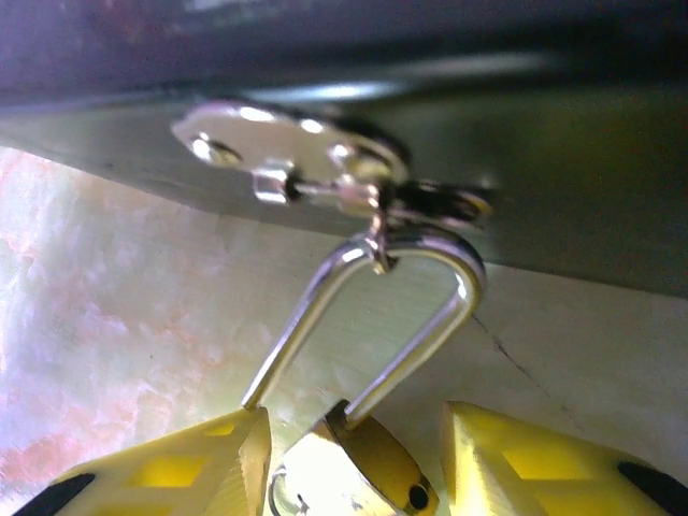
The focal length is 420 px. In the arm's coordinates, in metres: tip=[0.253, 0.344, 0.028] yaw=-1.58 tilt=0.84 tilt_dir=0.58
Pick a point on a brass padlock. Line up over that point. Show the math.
Brass padlock: pixel (349, 474)
Where the gripper would land: (354, 422)
Offset right in the picture ≈ 0.002 m
Offset up in the picture ≈ -0.009 m
Picture right, in the arm's axes = (cos(yaw), sin(yaw)) = (cos(-1.58), sin(-1.58)) = (-0.009, -1.000)
Picture up, in the arm's axes = (-sin(yaw), cos(yaw)) = (1.000, -0.009)
Move = offset right × picture right + offset up × picture up = 0.002 × (-0.009, -1.000) + (-0.009) × (1.000, -0.009) = (-0.009, -0.002) m
New position = tip + move = (0.253, 0.344) + (-0.009, -0.002) = (0.244, 0.342) m
Length of the move = √((-0.009)² + (-0.002)²) = 0.009 m
Lined up to begin with (within 0.02 m)? 0.009 < 0.02, so yes
